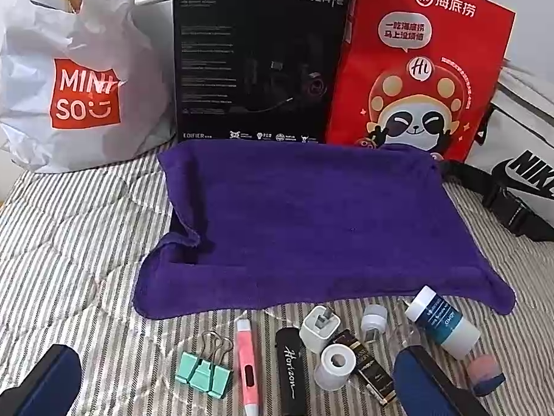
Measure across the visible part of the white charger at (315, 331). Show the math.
Actual size ≈ 3.7 cm
Endpoints: (304, 344), (333, 311)
Size in the image = √((333 - 304)² + (344 - 311)²) = 44 px
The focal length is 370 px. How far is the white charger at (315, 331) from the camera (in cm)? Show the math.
Distance = focal length · actual size / size in the image = 370 · 3.7 / 44 = 31.1 cm
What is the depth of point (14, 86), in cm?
37.0
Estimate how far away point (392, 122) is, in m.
0.456
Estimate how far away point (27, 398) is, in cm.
7.5
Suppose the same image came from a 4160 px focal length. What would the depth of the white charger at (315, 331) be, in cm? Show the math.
Distance = focal length · actual size / size in the image = 4160 · 3.7 / 44 = 349.8 cm
